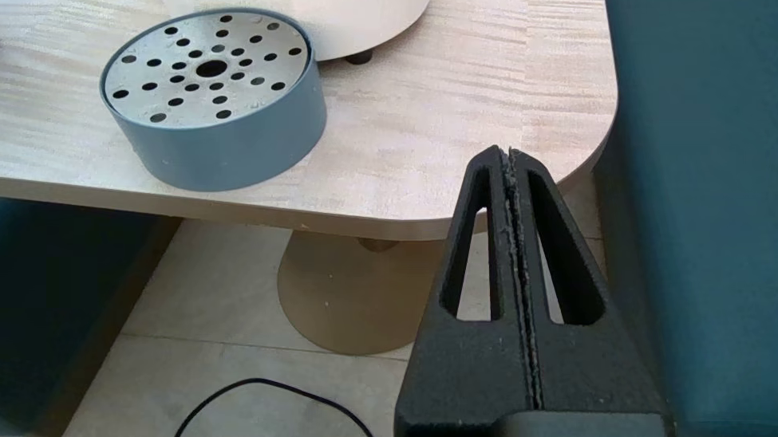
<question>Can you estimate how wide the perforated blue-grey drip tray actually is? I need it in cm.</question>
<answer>11.0 cm</answer>
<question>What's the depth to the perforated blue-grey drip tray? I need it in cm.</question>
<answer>28.9 cm</answer>
